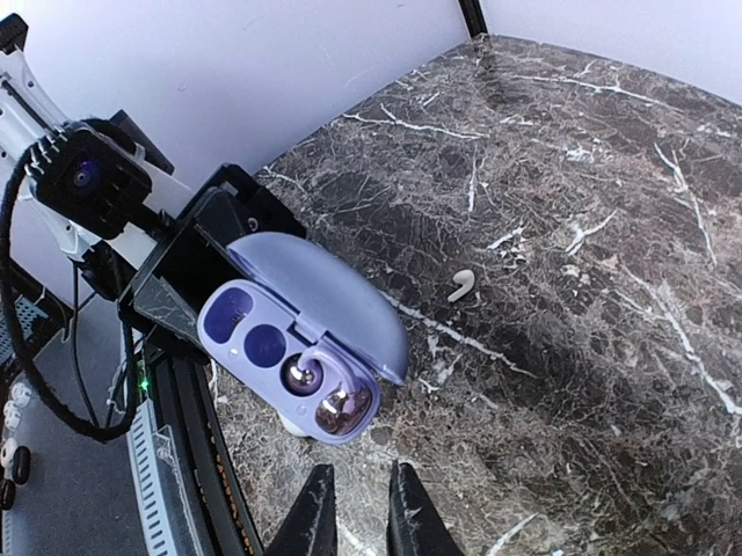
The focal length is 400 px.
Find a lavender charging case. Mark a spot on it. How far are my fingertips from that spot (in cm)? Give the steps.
Where the fingertips would meet: at (361, 480), depth ≈ 9.4 cm
Lavender charging case: at (292, 342), depth ≈ 11.6 cm
Forward = object depth − fingertip depth = 11.6 − 9.4 = 2.2 cm
Right of the fingertips ≈ -2.0 cm
Down from the fingertips ≈ -3.3 cm
Straight-line distance = √(forward² + right² + down²) = √(2.2² + (-2.0)² + (-3.3)²) = 4.4 cm
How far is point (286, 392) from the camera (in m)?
0.113
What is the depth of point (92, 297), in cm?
63.2
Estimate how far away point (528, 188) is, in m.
0.371
